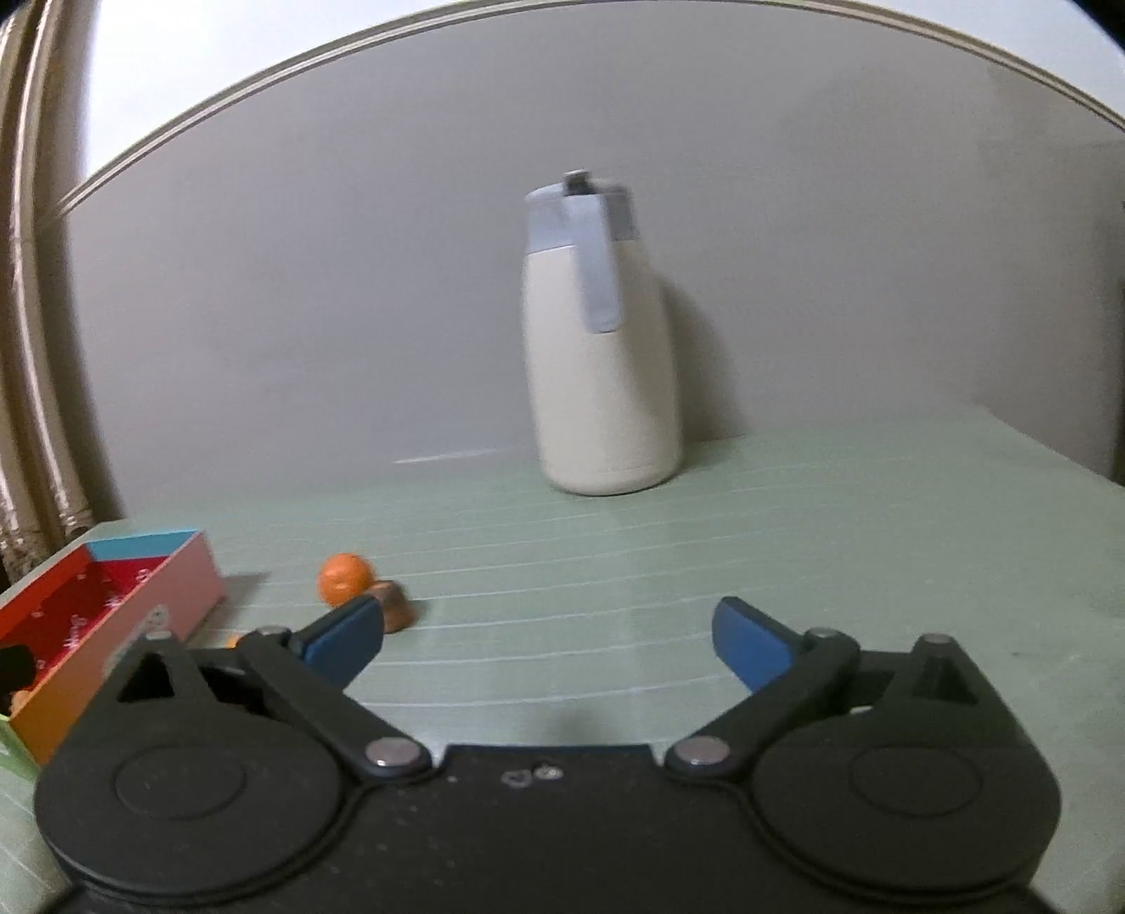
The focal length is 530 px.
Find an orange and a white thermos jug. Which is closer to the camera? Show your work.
Orange: at (345, 576), depth ≈ 31.0 cm
White thermos jug: at (595, 322), depth ≈ 35.5 cm
Compare the depths: 31.0 < 35.5
Answer: orange
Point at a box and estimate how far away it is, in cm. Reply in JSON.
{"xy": [131, 572], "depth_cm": 35.5}
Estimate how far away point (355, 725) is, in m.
0.06
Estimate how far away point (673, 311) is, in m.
0.52
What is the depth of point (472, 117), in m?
0.47
